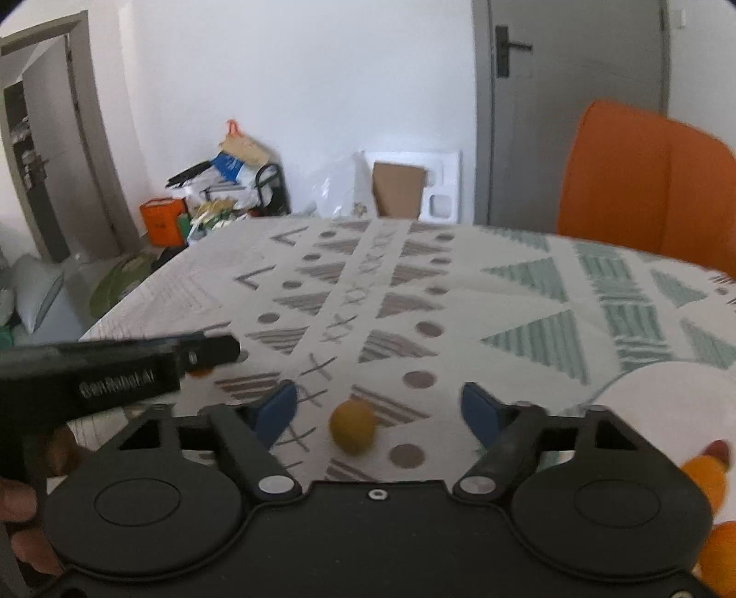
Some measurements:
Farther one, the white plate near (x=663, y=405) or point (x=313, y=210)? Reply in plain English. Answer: Depth comparison of the white plate near (x=663, y=405) and point (x=313, y=210): the farther is point (x=313, y=210).
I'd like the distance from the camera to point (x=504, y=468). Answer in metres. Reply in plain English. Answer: The camera sees point (x=504, y=468) at a depth of 0.060 meters.
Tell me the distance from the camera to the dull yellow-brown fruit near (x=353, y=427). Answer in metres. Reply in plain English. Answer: Relative to the camera, the dull yellow-brown fruit near (x=353, y=427) sits at a depth of 0.162 meters.
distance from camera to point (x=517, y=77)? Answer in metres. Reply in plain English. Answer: Point (x=517, y=77) lies at roughly 1.088 meters from the camera.
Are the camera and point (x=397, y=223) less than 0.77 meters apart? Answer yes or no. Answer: yes
